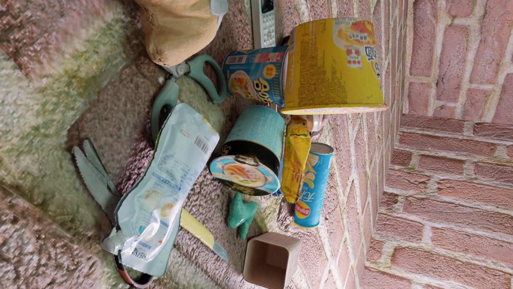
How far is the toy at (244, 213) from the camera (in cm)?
67.3
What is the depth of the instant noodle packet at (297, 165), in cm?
63.3
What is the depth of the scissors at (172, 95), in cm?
49.1
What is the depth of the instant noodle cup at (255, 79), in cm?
56.3
